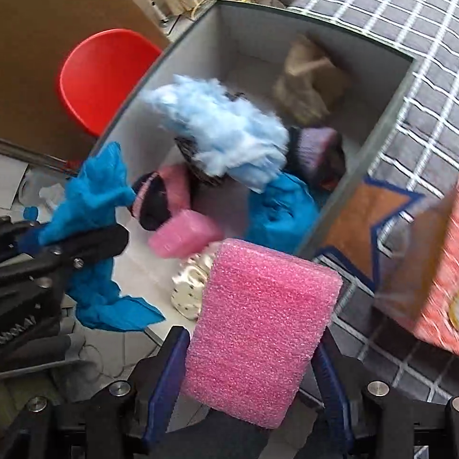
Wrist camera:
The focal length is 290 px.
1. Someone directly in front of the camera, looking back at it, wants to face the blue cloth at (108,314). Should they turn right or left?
right
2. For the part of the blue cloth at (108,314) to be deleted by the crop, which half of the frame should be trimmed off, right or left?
left
